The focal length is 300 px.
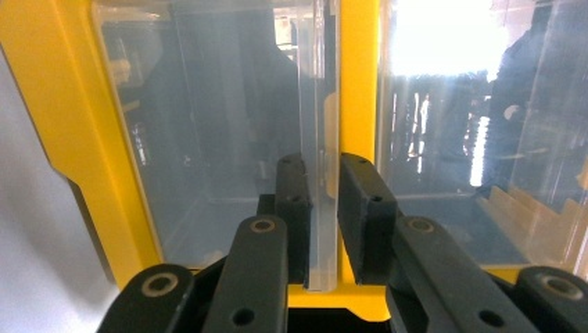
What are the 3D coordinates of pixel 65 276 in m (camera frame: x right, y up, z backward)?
(-0.089, -0.043, -0.117)

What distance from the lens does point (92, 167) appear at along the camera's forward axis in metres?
0.105

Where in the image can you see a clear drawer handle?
(322, 229)

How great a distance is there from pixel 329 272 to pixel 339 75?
0.062m

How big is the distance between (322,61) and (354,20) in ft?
0.040

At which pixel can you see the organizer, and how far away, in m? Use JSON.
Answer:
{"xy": [357, 83], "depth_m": 0.079}

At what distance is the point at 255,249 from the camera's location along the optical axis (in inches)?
2.51

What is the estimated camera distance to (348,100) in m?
0.080

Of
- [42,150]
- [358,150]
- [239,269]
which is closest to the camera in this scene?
[239,269]

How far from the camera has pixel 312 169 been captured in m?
0.088

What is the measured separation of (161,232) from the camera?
11.0 centimetres

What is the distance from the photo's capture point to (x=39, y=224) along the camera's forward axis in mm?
107

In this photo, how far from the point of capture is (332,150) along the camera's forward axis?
85 millimetres

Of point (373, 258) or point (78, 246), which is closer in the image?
point (373, 258)

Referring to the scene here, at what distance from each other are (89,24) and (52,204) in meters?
0.070

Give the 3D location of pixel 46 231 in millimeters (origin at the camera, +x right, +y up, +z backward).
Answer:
(-91, -24, -110)

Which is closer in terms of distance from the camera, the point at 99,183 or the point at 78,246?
the point at 99,183

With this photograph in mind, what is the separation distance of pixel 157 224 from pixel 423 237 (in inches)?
3.45

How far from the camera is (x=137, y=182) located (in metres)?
0.099
